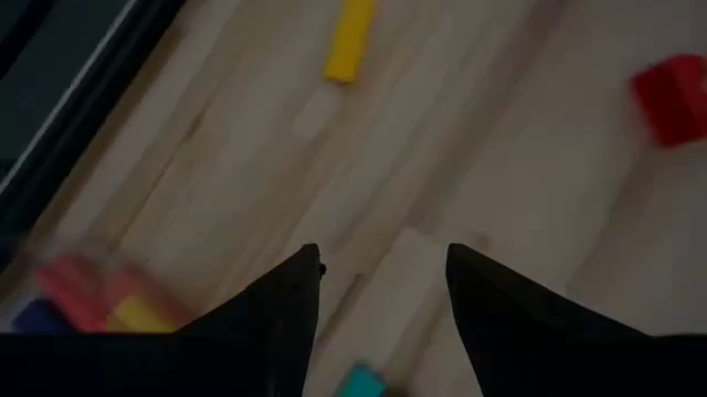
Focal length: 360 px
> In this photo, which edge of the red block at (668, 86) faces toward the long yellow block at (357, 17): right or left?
Left.
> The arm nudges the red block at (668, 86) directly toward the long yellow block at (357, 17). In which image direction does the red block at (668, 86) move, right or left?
Left.
